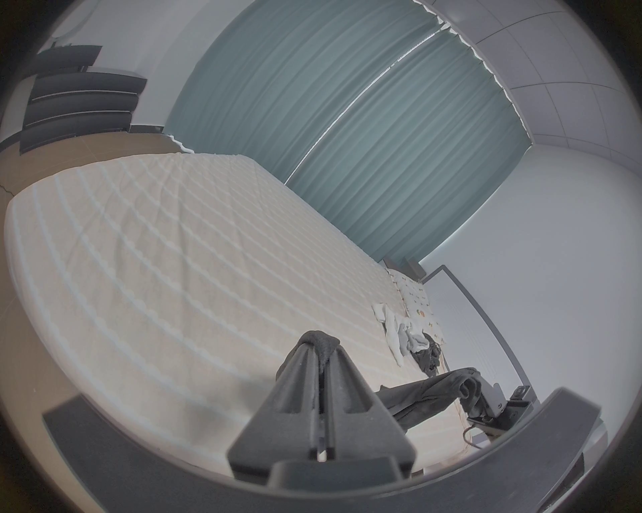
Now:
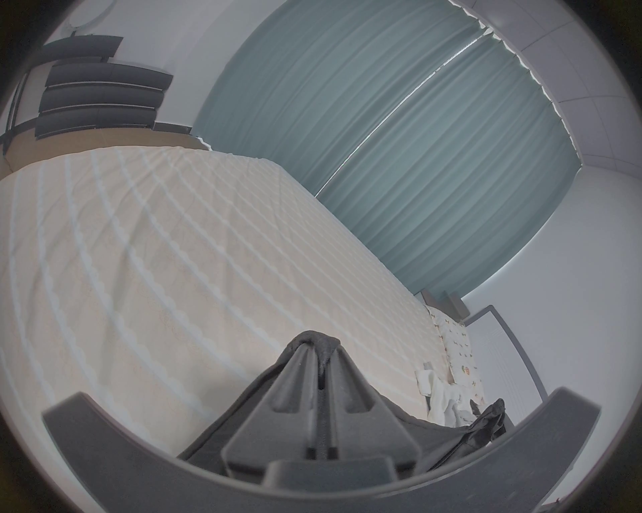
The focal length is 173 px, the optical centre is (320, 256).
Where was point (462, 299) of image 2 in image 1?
[420, 263]
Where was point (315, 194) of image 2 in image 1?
[285, 183]
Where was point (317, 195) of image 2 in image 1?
[286, 182]
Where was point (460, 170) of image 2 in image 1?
[409, 153]
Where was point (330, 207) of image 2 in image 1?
[298, 191]
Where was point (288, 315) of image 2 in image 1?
[278, 258]
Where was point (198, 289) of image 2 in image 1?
[226, 243]
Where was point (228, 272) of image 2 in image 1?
[240, 235]
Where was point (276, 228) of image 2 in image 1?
[261, 209]
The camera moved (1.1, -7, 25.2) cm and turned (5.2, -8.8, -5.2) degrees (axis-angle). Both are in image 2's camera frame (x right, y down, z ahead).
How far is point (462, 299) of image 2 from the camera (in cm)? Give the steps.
Same point in image 1: (420, 263)
Lens distortion: too large to triangulate
Depth by eye: about 140.1 cm
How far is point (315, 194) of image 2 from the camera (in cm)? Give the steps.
Same point in image 1: (285, 183)
Lens distortion: small
Corrected for the turn = (285, 183) rotated by (-5.2, 8.8, 5.2) degrees = (318, 200)
Shift in y = 200 - 194 = 6 px, too small to triangulate
Depth by eye: about 141.5 cm
